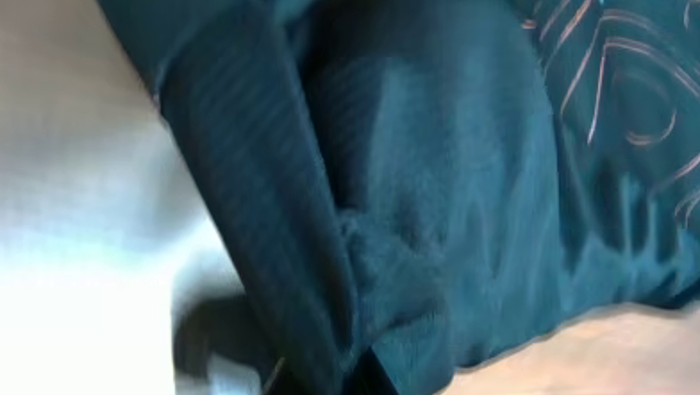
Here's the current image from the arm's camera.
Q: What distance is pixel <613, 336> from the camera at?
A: 487 mm.
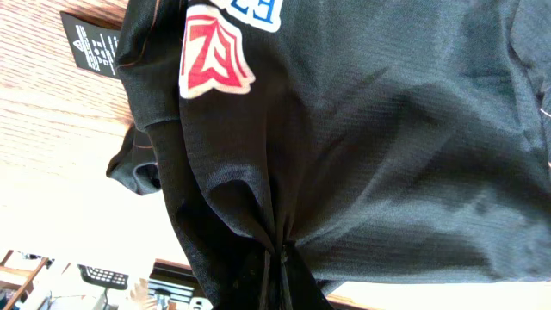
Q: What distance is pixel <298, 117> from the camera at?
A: 148 mm.
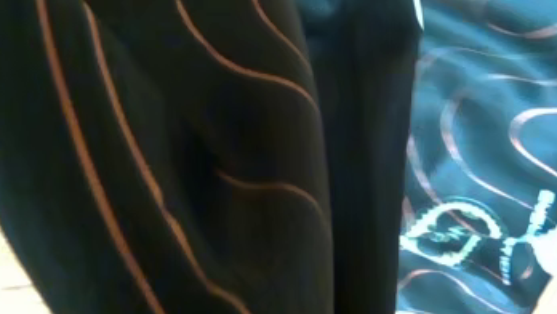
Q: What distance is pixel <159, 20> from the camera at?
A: 193 mm.
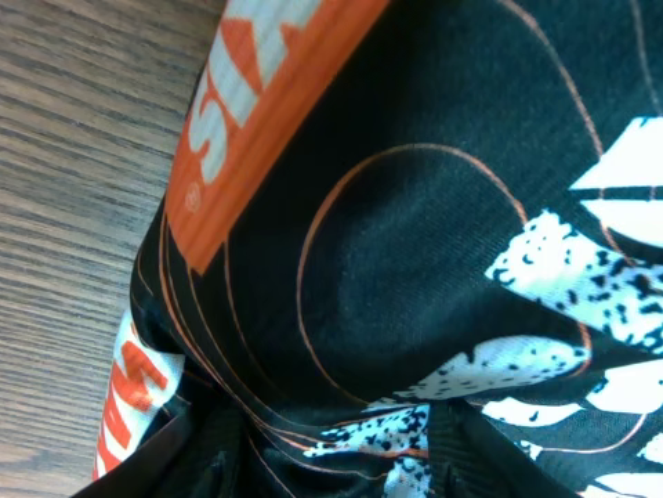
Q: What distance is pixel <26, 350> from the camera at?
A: 111 mm.
